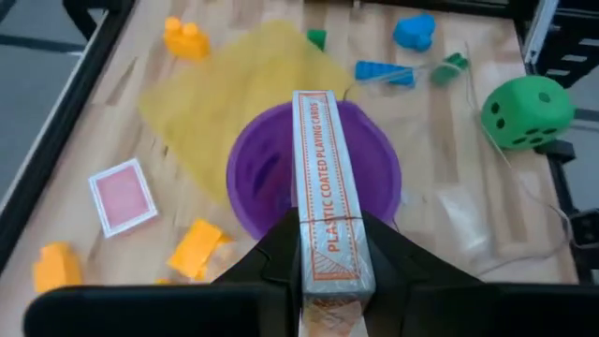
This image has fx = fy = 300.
**Question:** How wide does the hand have to open to take the loose pink-backed card @ 122,195, in centimetres? No need to be exact. Answer in JSON.
**Answer:** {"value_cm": 7}

**Question:** In terms of distance to the camera, which is greater: the long orange-and-white playing-card box @ 323,188 or the loose pink-backed card @ 122,195? Answer in JSON.
**Answer:** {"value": "loose pink-backed card"}

**Question:** What's the distance to the purple round cup @ 270,178 from the camera position, in centimetres? No need to be exact. Answer in JSON.
**Answer:** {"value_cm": 39}

